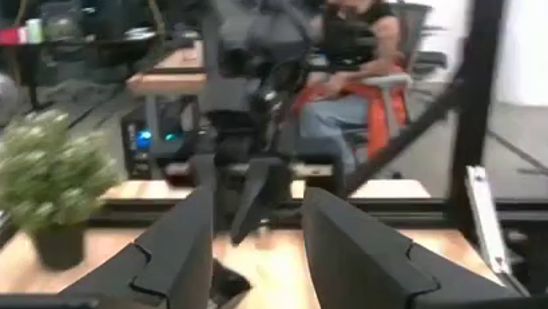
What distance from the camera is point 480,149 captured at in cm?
66.6

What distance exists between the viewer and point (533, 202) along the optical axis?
74.1 centimetres

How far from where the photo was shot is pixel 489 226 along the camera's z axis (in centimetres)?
63.9

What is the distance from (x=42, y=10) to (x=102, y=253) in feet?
13.25

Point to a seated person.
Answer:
[352, 39]

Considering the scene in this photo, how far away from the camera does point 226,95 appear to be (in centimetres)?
40.9

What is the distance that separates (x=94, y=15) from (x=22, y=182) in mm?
3915

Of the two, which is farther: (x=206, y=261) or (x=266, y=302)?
(x=266, y=302)

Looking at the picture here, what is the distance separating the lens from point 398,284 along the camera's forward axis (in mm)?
65

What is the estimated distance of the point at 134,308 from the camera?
0.04 metres

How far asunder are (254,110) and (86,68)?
4042mm

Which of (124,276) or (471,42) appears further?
(471,42)

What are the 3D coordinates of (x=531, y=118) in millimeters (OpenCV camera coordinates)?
(1940, -281, 3527)

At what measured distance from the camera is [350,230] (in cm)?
8.3

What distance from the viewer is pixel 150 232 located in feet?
0.26

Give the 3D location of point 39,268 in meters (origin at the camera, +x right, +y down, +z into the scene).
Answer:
(-0.343, 0.167, 0.601)

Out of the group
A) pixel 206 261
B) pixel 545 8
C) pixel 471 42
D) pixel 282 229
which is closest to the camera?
pixel 206 261

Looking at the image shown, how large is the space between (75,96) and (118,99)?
0.51m
